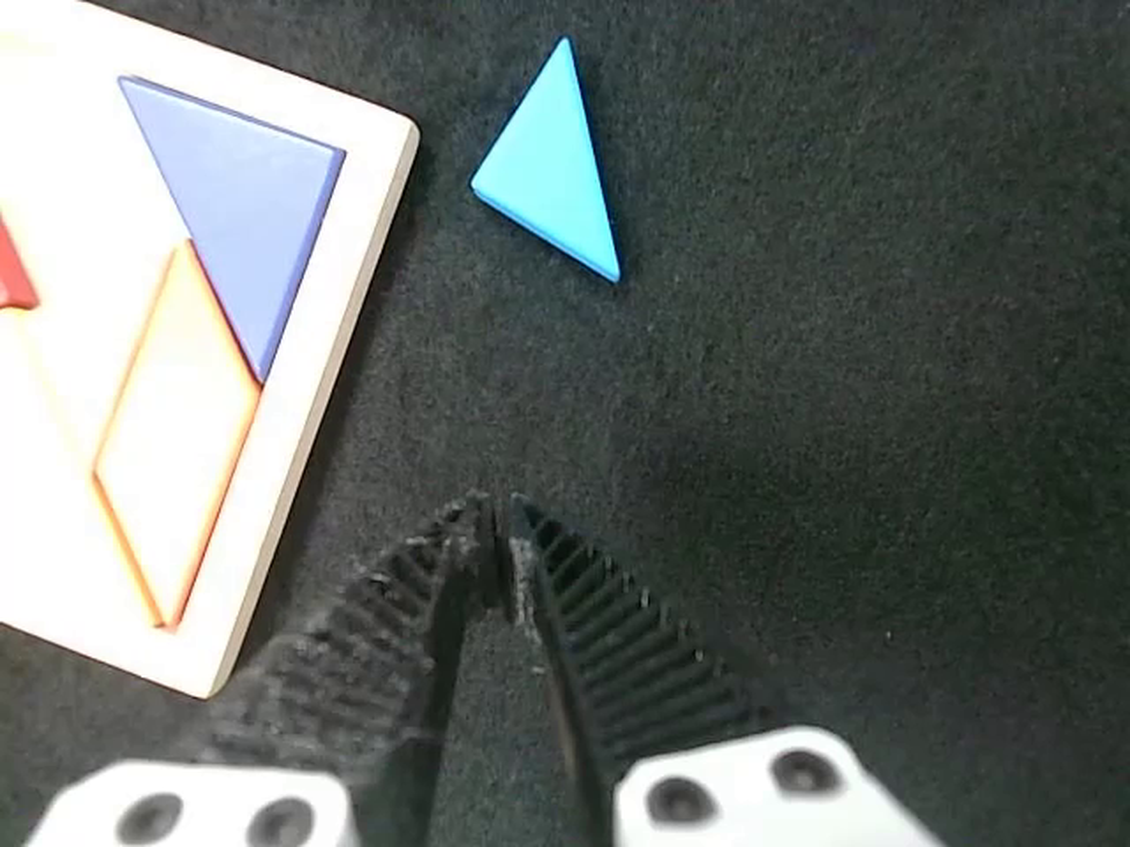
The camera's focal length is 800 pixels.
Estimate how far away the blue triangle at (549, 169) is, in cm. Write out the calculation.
Actual span ~ 2.5 cm
Endpoints: (472, 186), (596, 159)
Span in the image = sqrt((596 - 472)**2 + (186 - 159)**2) = 127 px
Distance from the camera = focal length * actual span / span in the image = 800 * 2.5 / 127 = 15.7 cm
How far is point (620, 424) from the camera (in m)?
0.162
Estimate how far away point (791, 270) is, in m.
0.161
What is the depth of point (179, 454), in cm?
15.9
